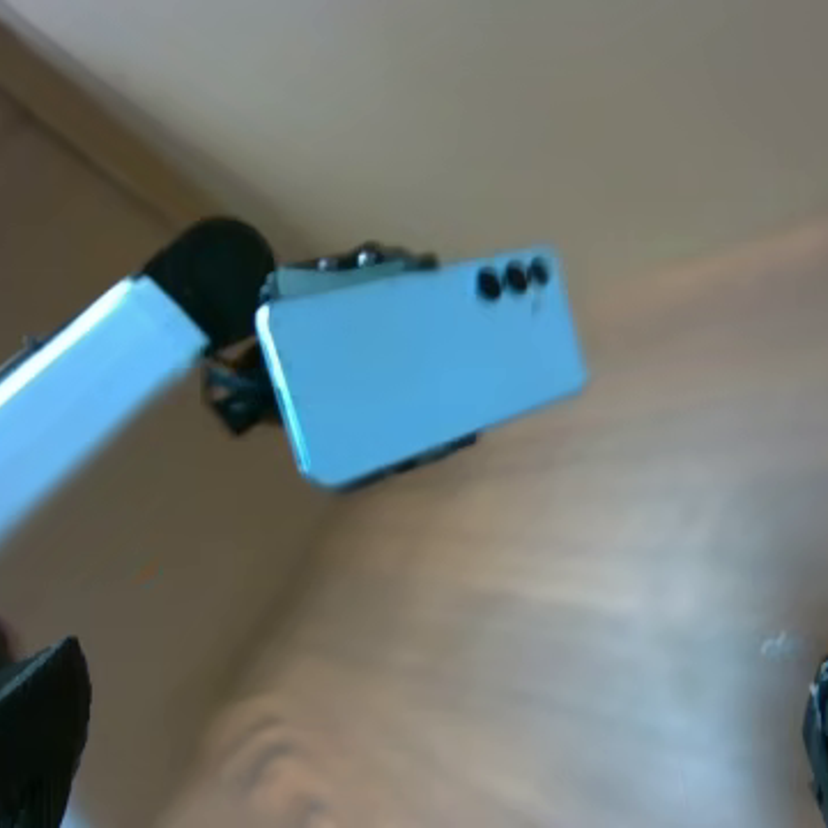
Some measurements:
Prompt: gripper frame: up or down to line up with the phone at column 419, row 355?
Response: To aim directly at the phone at column 419, row 355, the end effector must shift, in its own frame, down.

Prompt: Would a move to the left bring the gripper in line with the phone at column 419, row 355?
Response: Yep.

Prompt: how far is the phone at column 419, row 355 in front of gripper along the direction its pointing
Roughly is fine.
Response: In the pointing direction, the distance still to close between the jaws and the phone at column 419, row 355 is 21 centimetres.

